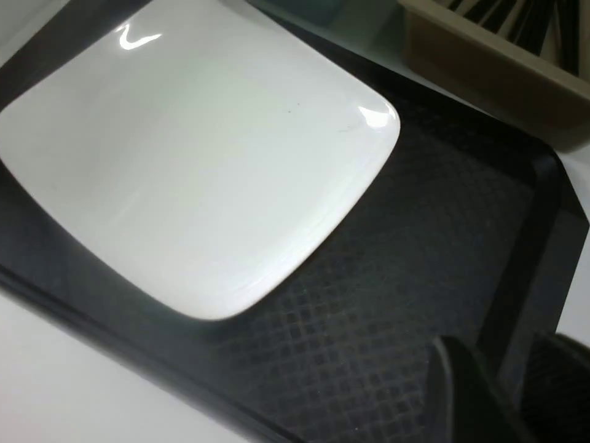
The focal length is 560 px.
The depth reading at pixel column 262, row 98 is 45.7 cm.
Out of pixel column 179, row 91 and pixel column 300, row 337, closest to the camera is pixel column 300, row 337.
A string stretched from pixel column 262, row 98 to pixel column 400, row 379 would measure 24.3 cm.
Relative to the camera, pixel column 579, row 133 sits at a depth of 43.5 cm.
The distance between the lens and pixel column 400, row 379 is 37.2 cm.
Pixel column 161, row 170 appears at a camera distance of 42.1 cm.
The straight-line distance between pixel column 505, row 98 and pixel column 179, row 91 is 26.1 cm.
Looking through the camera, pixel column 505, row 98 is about 44.9 cm away.
